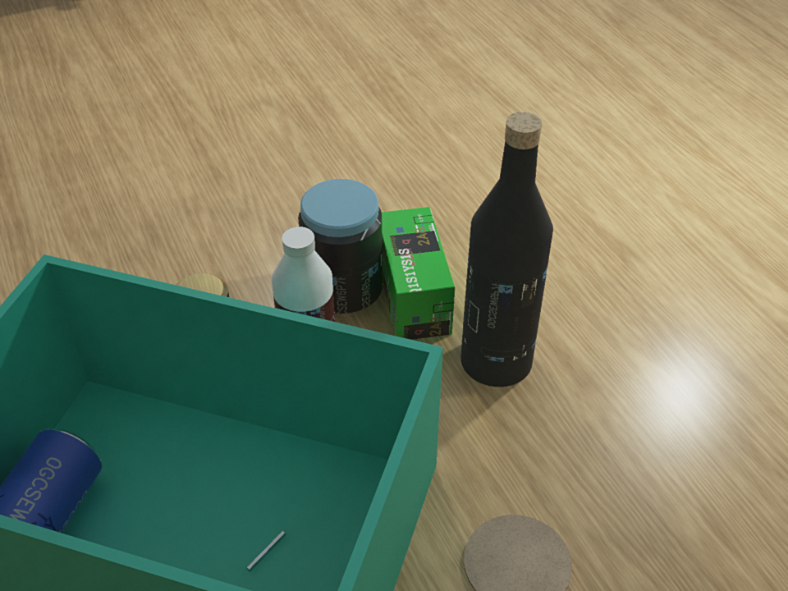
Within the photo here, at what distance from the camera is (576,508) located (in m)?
0.891

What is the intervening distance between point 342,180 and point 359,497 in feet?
1.112

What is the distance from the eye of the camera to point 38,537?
67.6cm

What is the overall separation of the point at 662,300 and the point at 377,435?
386mm

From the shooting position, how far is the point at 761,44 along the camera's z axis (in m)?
1.474

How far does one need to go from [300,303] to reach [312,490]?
0.176 m

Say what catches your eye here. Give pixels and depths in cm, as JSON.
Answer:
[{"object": "jar", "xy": [346, 239], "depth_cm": 98.8}, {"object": "box", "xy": [416, 275], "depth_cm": 100.5}]

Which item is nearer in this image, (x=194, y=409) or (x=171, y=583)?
(x=171, y=583)

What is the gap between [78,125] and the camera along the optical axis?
1.319 m

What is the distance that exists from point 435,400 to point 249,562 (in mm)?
219

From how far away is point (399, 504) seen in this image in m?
0.761

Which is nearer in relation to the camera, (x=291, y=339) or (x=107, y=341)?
(x=291, y=339)

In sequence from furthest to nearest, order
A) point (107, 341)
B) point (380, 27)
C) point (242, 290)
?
point (380, 27) → point (242, 290) → point (107, 341)

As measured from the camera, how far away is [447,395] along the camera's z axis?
3.233 ft

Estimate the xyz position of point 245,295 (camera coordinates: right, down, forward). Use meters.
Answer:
(-0.168, 0.000, 1.087)

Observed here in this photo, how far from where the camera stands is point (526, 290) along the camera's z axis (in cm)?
89.9

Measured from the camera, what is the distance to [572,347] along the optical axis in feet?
3.386

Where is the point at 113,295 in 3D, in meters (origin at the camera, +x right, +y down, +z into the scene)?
(-0.256, 0.000, 0.879)
